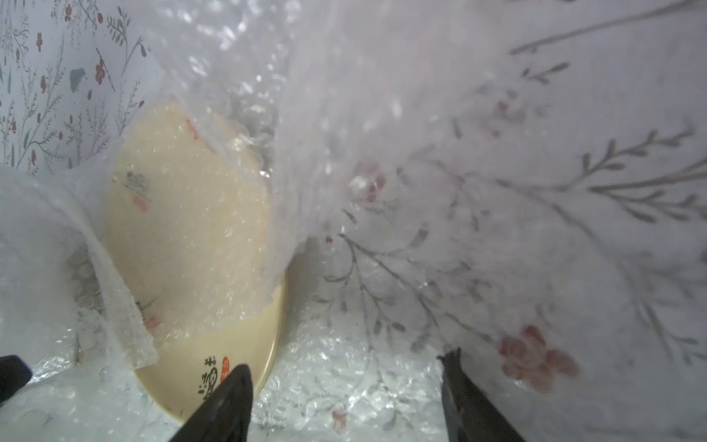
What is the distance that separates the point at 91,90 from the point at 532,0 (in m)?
0.302

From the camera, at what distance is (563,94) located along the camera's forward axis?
8.2 cm

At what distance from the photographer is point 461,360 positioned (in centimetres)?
9.7

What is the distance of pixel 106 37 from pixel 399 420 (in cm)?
30.2

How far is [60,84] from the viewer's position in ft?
0.840

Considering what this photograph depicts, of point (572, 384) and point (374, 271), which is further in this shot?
point (374, 271)

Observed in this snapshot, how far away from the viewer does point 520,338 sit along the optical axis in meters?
0.089

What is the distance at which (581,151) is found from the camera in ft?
0.263

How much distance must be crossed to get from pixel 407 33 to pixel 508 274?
83 mm

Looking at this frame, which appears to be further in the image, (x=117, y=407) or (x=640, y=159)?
(x=117, y=407)

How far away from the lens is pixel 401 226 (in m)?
0.106

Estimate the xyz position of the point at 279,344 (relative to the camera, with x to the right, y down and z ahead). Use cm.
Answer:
(-3.5, 5.3, 13.2)

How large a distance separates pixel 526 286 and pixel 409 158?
0.175 ft

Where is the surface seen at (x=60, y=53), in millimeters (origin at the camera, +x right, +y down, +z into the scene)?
(-268, -142, 253)

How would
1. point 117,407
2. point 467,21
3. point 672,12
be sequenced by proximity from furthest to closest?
point 117,407, point 467,21, point 672,12

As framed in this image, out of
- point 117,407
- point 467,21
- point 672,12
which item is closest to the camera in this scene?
point 672,12

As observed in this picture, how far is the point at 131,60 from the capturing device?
0.194m

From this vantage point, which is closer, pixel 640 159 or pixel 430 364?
pixel 640 159

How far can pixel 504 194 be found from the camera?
89 millimetres

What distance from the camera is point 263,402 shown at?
143 mm

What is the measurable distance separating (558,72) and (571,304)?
0.203 ft

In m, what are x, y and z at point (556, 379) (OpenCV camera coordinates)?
(0.060, 0.043, 0.085)

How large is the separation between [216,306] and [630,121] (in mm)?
179
